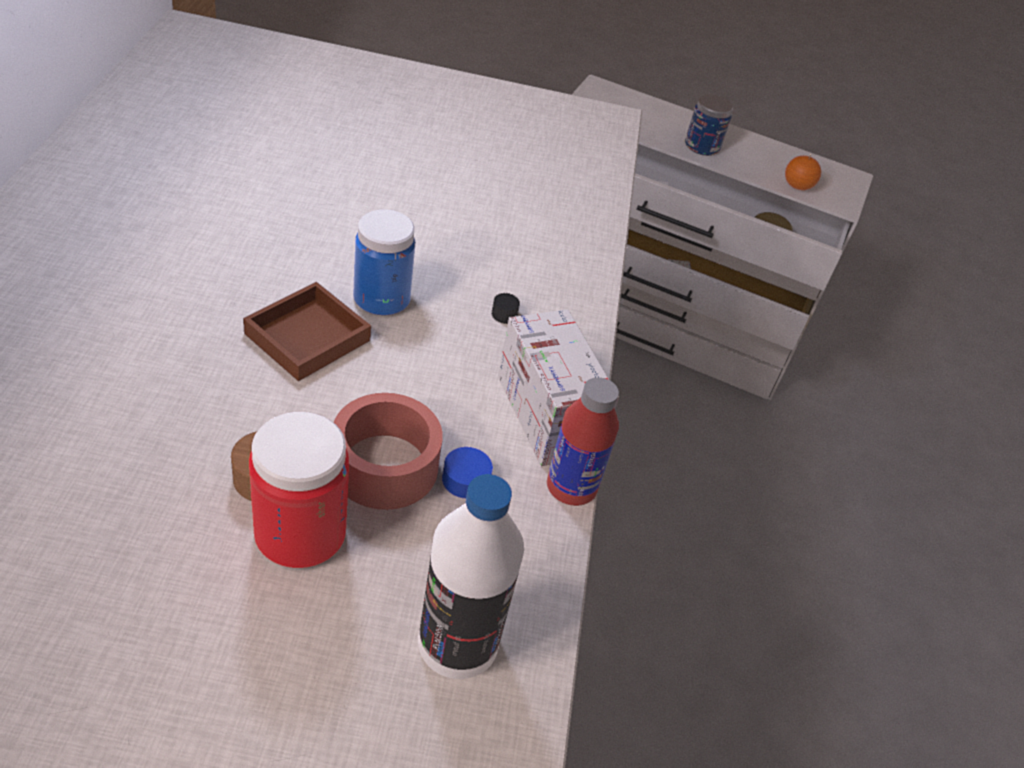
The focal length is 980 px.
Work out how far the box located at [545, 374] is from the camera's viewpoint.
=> Somewhere near 0.910 m.
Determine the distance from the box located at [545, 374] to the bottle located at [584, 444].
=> 0.089 m or so.
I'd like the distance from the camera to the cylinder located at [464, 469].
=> It's about 0.899 m away.
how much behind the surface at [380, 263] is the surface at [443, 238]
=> It's 0.167 m farther away.
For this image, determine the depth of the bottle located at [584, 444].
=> I'd estimate 0.854 m.
